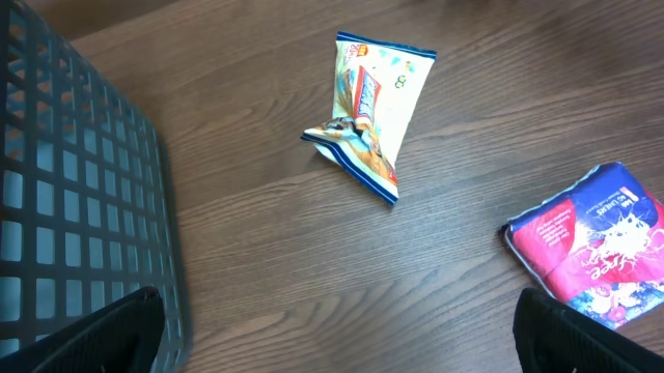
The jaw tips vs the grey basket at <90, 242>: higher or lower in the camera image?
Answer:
Lower
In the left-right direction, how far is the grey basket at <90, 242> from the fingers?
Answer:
Left: 19.8 cm
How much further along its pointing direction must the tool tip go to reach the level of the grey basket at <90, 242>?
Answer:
~15.4 cm
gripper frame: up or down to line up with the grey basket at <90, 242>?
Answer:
Down
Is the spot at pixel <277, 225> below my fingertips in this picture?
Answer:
No
